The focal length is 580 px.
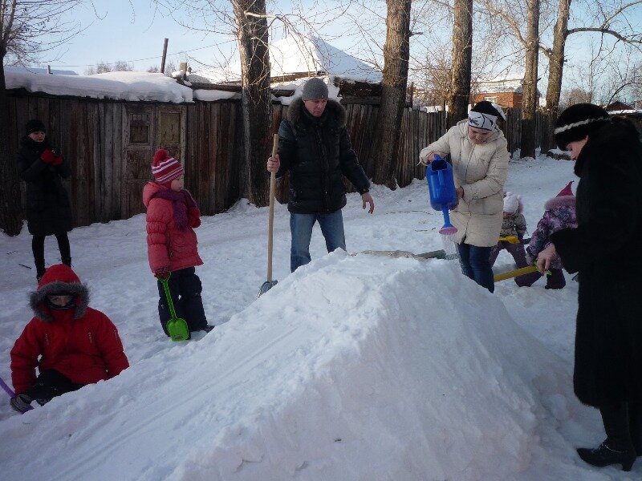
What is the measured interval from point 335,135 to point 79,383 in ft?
8.79

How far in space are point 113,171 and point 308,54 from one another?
3.41m

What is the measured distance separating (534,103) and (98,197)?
1488 cm

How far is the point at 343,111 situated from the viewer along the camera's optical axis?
4797 millimetres

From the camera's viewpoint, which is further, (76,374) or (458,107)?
(458,107)

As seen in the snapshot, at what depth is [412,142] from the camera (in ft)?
44.7

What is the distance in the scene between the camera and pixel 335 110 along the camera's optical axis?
4.78m

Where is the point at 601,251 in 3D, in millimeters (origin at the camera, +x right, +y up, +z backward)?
(1175, -45, -2430)

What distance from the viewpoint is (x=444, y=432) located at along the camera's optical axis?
238cm

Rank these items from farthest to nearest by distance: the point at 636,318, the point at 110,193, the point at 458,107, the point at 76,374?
1. the point at 458,107
2. the point at 110,193
3. the point at 76,374
4. the point at 636,318

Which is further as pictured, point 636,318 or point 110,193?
point 110,193

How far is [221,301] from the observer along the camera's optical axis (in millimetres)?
5418

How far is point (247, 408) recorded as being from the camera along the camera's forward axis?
89.6 inches

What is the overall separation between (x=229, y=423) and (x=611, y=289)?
1693 mm

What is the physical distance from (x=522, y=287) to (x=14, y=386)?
426 cm

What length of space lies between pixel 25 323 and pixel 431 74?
15.2 metres

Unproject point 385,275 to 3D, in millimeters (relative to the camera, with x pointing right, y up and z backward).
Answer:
(330, -178, -2959)

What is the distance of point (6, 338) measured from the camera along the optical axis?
4.42m

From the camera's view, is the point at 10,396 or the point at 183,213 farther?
the point at 183,213

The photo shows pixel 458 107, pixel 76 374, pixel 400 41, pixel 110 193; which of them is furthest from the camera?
pixel 458 107

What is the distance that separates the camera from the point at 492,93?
4084cm

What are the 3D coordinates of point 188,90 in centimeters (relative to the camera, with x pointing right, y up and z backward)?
(-208, 236, -913)

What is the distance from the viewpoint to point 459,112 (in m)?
13.7
